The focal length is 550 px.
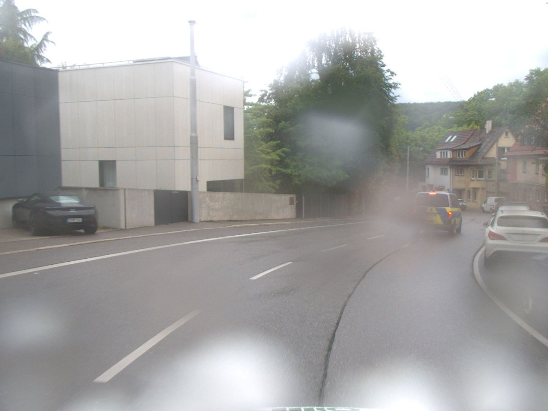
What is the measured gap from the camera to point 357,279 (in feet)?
36.2

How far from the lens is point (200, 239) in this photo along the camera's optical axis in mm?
18426

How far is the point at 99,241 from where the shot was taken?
16323 millimetres

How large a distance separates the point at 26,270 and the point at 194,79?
15.0 meters

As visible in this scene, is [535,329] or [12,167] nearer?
[535,329]

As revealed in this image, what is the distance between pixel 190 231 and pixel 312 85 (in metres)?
25.0

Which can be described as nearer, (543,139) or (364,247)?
(364,247)

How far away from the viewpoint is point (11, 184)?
19976mm

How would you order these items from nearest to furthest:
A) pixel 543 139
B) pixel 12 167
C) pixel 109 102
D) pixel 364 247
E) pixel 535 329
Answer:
1. pixel 535 329
2. pixel 364 247
3. pixel 12 167
4. pixel 543 139
5. pixel 109 102

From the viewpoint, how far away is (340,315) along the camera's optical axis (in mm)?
7637

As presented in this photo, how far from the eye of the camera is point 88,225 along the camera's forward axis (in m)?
17.5

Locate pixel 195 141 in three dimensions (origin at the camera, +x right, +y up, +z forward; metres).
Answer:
(-3.43, 2.67, 24.35)

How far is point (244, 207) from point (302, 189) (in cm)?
885

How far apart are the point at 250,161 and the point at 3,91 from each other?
60.0ft

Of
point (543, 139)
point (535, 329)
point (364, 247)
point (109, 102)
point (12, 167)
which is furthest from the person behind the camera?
point (109, 102)

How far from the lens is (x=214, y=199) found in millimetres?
26583

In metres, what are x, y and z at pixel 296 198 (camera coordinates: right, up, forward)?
(1.46, 0.43, 35.90)

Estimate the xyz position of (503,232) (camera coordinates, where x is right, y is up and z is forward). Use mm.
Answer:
(5657, -628, 13514)

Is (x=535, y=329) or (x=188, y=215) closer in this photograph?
(x=535, y=329)

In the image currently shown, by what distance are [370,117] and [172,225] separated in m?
20.6

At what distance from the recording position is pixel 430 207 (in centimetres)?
2450

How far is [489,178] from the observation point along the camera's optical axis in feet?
242

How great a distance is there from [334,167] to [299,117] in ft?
13.4
